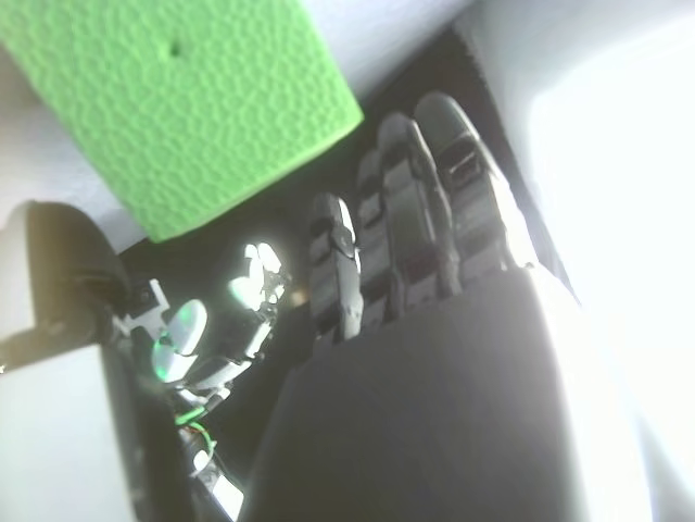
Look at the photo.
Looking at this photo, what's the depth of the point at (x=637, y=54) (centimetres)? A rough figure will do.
33 cm
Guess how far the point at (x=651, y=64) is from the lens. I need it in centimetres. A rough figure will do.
33 cm
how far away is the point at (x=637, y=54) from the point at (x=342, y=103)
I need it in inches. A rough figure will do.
15 in
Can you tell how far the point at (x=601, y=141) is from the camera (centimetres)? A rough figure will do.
39 cm
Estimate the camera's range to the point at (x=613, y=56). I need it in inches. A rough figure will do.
14 in
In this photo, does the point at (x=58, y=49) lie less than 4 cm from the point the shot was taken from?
nope
